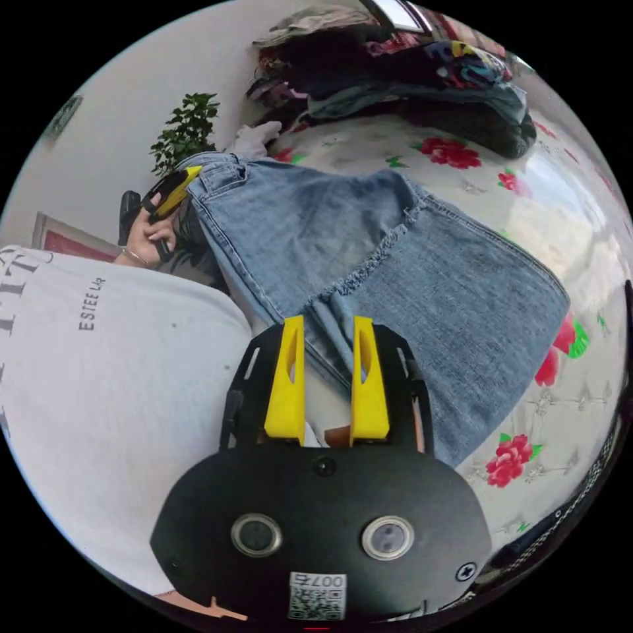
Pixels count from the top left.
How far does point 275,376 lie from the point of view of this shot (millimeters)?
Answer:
79mm.
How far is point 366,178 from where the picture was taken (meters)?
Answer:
0.303m.
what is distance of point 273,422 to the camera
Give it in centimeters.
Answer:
6.2cm.
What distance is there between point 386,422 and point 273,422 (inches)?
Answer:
1.6in.
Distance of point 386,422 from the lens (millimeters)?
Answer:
59mm.
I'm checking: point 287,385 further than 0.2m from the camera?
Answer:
No.
